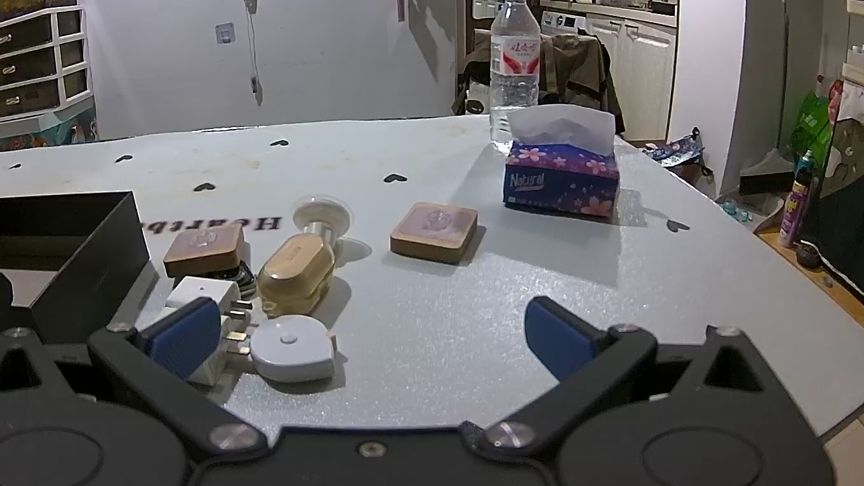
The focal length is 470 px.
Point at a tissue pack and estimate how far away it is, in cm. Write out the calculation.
Location: (544, 176)
Opposite edges: (558, 210), (565, 144)
Apparent span = sqrt((565 - 558)^2 + (210 - 144)^2) = 66 px
True span: about 6.5 cm
Depth = focal length * true span / apparent span = 470 * 6.5 / 66 = 46.3 cm
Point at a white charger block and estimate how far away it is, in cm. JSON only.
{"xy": [290, 349], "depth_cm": 27.0}
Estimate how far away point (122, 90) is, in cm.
128.3
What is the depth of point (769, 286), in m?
0.29
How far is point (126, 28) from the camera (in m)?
1.22
